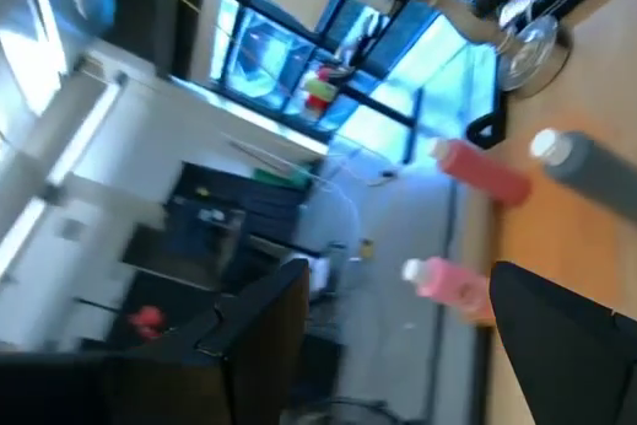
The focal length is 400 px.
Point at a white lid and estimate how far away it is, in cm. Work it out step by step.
Location: (550, 146)
Edges: (534, 138), (568, 155)
Span in pixels = sqrt((568 - 534)**2 + (155 - 138)**2) = 38 px
Real span ~ 3.2 cm
Depth = focal length * real span / span in pixels = 400 * 3.2 / 38 = 33.7 cm
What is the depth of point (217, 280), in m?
3.153
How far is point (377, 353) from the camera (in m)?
2.442
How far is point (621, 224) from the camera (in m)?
0.433
